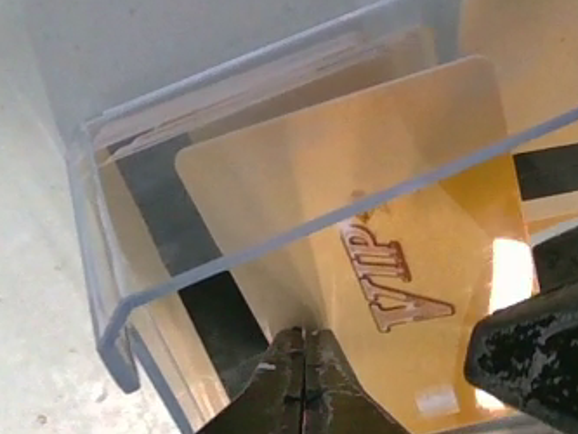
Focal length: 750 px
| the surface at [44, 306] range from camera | 0.15 m. |
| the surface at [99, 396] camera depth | 0.17 m. |
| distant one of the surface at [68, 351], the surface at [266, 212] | The surface at [68, 351]. |
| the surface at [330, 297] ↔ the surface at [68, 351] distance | 0.06 m. |
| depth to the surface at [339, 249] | 0.13 m. |
